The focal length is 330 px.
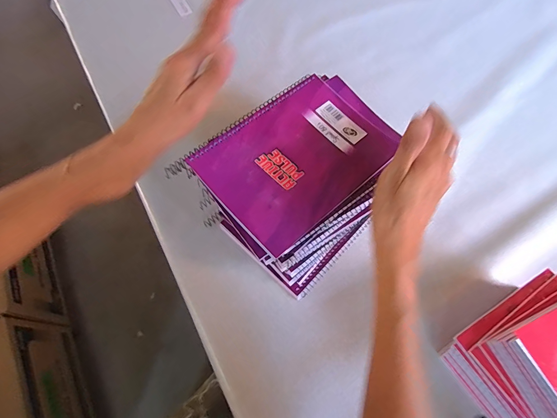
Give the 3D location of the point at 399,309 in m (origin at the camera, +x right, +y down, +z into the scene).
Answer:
(0.098, 0.082, 0.264)

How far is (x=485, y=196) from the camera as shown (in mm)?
493

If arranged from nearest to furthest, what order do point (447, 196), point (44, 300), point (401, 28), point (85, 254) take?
point (447, 196)
point (401, 28)
point (44, 300)
point (85, 254)

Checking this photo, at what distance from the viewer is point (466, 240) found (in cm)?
45.8

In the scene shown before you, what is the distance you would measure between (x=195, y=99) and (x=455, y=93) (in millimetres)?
491

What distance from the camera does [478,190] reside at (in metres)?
0.497

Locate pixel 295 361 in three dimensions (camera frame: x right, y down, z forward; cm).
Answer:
(2.0, 18.4, 39.2)

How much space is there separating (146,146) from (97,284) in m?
1.242

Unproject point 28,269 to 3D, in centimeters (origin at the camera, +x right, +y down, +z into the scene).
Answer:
(-79.3, 19.3, 103.4)

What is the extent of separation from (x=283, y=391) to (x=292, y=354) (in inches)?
1.61

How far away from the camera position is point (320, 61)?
59.6 centimetres

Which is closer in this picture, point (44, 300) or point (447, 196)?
point (447, 196)

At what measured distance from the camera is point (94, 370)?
118.1cm

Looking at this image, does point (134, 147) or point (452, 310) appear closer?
point (134, 147)

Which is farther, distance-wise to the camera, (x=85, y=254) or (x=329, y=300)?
(x=85, y=254)

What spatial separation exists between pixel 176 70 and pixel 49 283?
121.7 cm

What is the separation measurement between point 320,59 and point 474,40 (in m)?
0.299

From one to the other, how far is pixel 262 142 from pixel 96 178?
171mm

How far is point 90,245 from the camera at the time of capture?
1.335 m

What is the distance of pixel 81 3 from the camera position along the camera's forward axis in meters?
0.743

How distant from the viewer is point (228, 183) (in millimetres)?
343

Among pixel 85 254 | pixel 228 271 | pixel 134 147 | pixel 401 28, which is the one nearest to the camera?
pixel 134 147

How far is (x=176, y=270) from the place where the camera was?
441 millimetres
